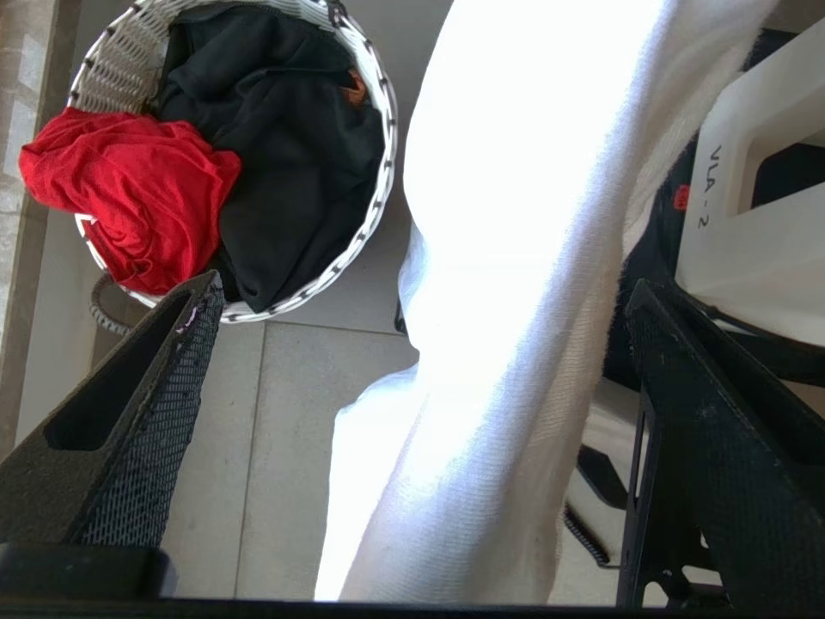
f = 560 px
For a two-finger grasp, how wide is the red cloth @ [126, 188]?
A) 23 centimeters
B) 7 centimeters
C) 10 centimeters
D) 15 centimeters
A) 23 centimeters
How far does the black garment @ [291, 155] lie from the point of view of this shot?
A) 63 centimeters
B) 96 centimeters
A) 63 centimeters
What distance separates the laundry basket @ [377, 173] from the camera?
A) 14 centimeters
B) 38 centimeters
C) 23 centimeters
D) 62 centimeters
D) 62 centimeters
